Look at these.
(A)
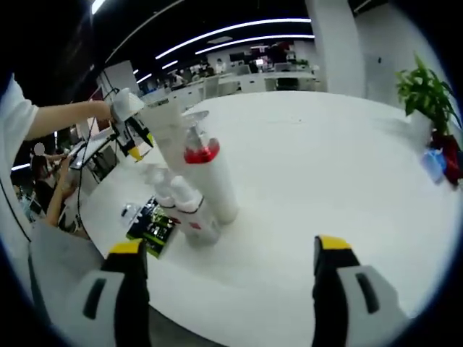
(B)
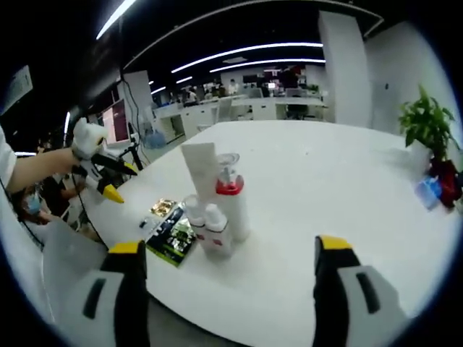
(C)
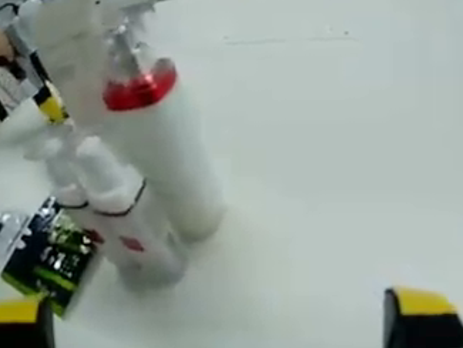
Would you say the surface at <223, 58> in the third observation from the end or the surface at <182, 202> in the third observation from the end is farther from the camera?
The surface at <223, 58> in the third observation from the end sits farther back.
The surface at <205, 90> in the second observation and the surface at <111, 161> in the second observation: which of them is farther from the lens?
It's the surface at <205, 90> in the second observation.
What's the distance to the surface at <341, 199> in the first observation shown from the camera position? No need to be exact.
The depth is 20 cm.
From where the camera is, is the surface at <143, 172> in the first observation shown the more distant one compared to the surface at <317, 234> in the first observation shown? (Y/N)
Y
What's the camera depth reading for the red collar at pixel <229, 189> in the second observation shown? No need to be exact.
That's 21 cm.
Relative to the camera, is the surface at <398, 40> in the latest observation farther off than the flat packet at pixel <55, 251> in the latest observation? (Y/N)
Y
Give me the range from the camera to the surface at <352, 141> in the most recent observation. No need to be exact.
I'd estimate 26 cm.
